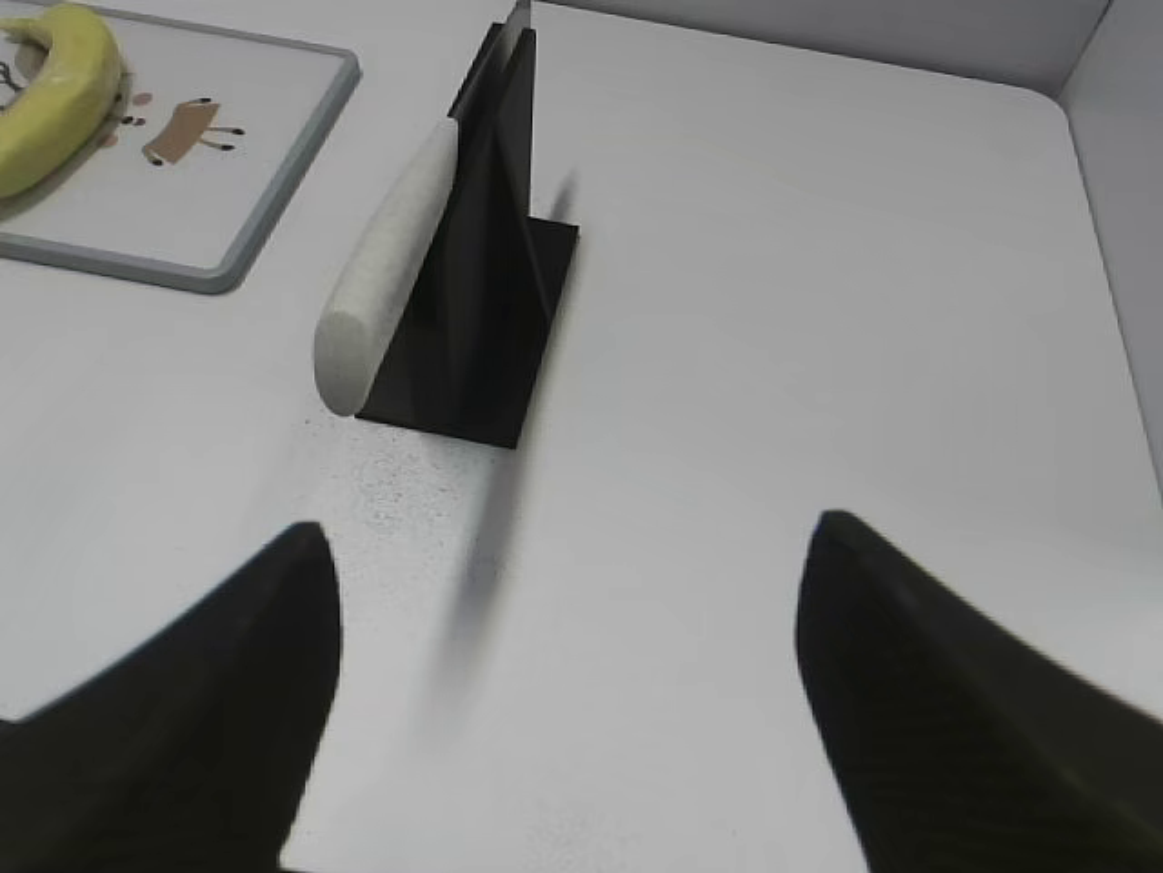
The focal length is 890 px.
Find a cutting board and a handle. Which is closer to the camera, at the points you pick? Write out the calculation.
Cutting board: pixel (171, 199), depth ≈ 48.7 cm
Handle: pixel (373, 290), depth ≈ 26.5 cm
Comparison: 26.5 < 48.7
Closer to the camera: handle
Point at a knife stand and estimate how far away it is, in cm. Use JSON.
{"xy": [462, 362], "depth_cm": 39.7}
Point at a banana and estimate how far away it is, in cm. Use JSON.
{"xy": [55, 117], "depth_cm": 48.1}
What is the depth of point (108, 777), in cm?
6.8
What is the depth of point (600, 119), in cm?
57.2
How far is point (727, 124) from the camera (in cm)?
57.9
